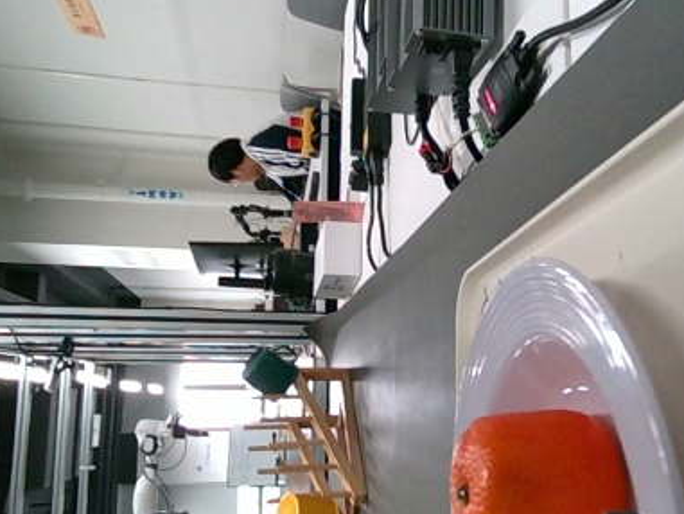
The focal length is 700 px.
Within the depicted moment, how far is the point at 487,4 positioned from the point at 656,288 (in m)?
0.28

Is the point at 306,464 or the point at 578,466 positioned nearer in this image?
the point at 578,466

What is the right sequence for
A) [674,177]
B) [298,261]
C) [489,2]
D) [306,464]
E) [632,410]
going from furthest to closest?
1. [298,261]
2. [306,464]
3. [489,2]
4. [674,177]
5. [632,410]

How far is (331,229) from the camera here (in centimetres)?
117.4

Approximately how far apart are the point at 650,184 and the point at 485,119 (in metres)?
0.21

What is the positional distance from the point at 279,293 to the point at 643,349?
1147 millimetres

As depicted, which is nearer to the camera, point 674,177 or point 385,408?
point 674,177

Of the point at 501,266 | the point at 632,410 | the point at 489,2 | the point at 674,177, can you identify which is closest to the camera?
the point at 632,410

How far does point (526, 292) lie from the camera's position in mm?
301

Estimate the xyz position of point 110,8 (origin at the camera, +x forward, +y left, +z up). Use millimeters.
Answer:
(3728, 1155, 1252)

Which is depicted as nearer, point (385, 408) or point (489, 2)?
point (489, 2)

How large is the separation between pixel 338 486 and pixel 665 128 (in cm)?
98.8

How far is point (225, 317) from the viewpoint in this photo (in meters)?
1.49

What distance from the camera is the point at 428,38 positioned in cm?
46.5

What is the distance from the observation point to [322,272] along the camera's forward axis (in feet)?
3.85

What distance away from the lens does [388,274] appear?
811mm

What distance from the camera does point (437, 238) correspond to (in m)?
0.58

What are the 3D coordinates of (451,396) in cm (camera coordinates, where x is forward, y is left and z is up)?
(51.6, -8.3, -10.5)

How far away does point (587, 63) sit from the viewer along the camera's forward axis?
0.998 ft

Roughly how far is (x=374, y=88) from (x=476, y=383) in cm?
32.2

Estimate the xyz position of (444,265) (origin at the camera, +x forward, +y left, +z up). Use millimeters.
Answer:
(553, -83, -7)

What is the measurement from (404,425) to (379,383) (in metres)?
0.17

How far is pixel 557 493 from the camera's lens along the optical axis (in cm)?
23.7
